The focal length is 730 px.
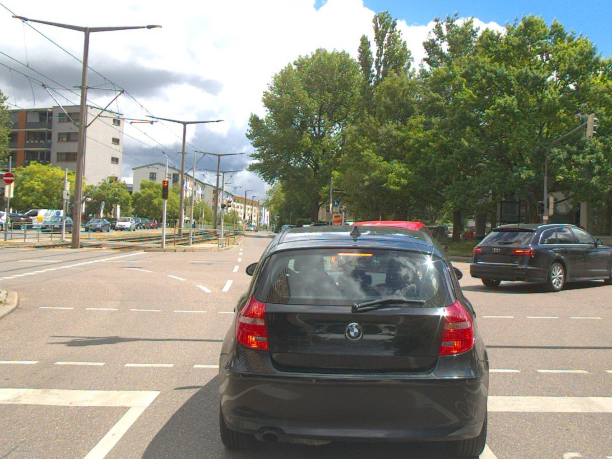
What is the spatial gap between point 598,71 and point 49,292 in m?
32.9

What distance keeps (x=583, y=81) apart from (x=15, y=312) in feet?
113

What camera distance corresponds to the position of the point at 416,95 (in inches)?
1935

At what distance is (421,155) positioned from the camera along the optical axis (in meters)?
44.3

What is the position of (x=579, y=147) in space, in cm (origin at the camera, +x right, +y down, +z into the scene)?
(1322, -379, 3491)

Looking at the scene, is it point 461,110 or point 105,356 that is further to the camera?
point 461,110

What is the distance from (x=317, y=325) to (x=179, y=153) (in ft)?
198

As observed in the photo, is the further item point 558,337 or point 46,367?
point 558,337

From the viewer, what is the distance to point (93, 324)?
9987mm

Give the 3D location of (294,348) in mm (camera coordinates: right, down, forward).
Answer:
(-63, 631, 4068)

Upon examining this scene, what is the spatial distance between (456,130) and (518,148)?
4.68m

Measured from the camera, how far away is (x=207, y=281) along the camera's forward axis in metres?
16.9

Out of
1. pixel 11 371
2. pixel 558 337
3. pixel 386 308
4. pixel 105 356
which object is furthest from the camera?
pixel 558 337

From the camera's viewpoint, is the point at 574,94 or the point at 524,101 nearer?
the point at 574,94

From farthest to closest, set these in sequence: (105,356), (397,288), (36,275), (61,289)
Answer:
(36,275)
(61,289)
(105,356)
(397,288)

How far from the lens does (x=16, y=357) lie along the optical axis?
7.74 m

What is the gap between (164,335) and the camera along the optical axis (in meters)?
9.35

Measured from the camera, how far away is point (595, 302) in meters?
13.7

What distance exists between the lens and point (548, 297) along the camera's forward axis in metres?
14.6

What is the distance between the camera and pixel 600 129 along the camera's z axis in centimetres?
3603

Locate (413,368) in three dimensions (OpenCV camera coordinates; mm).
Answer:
(581, 718, 3948)

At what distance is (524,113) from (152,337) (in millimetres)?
32562

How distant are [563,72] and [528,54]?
257 centimetres
